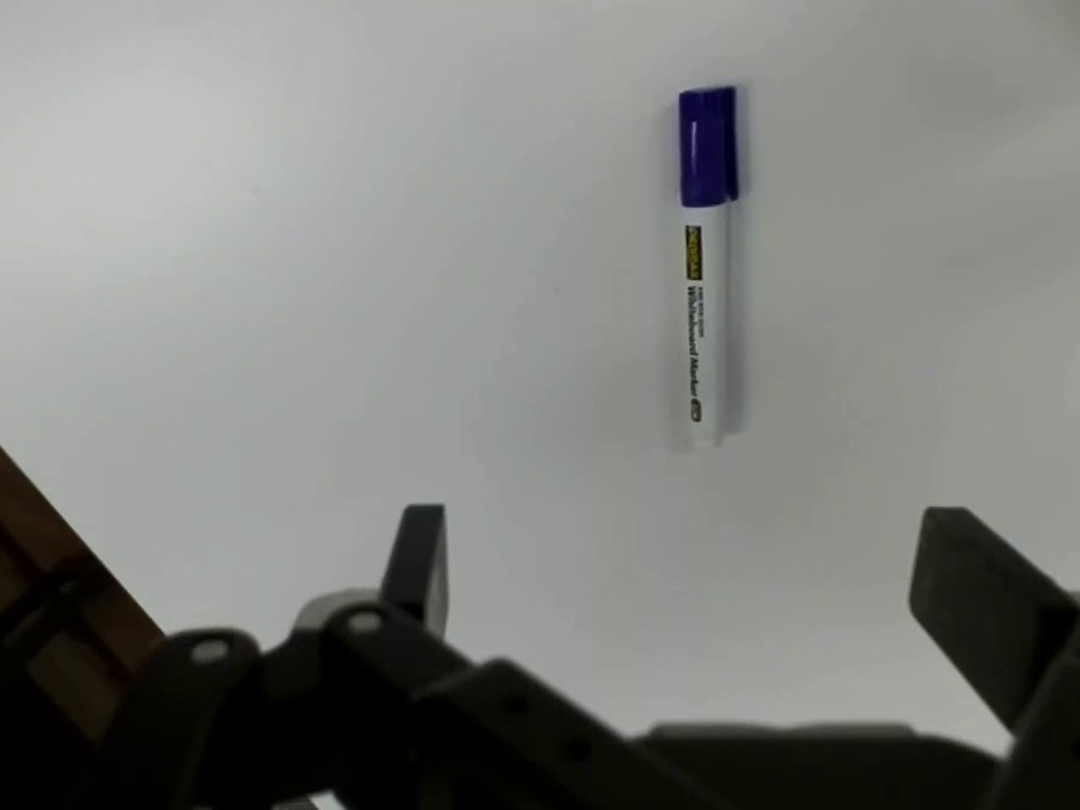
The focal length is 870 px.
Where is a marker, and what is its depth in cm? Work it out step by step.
Position in the image: (705, 105)
Endpoints: (707, 88), (712, 446)
Apparent size = √((712 − 707)² + (446 − 88)²) = 358 px
Actual size ≈ 13.0 cm
Depth = focal length × actual size ÷ apparent size = 870 × 13.0 ÷ 358 = 31.6 cm
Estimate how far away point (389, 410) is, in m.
0.378
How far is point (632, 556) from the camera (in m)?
0.386
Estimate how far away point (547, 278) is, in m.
0.339
